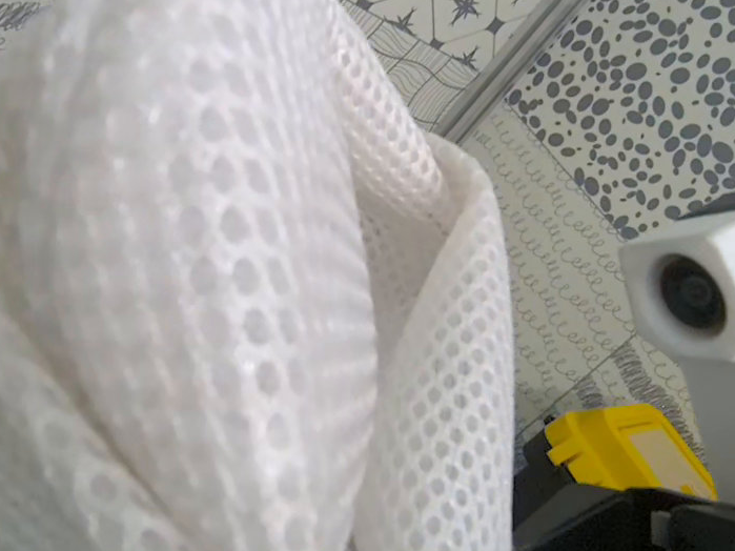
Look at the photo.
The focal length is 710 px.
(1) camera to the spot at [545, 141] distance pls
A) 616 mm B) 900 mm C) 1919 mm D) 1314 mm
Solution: B
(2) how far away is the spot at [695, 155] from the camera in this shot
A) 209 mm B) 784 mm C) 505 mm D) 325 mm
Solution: B
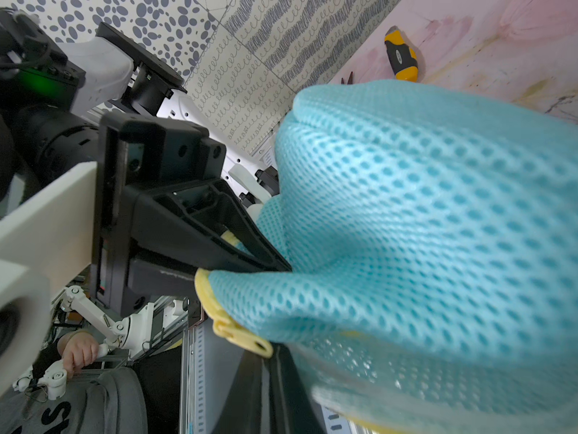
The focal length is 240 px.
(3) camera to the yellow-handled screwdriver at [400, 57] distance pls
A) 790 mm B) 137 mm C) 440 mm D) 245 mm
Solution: C
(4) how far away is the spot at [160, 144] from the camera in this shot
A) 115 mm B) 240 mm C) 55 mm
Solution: A
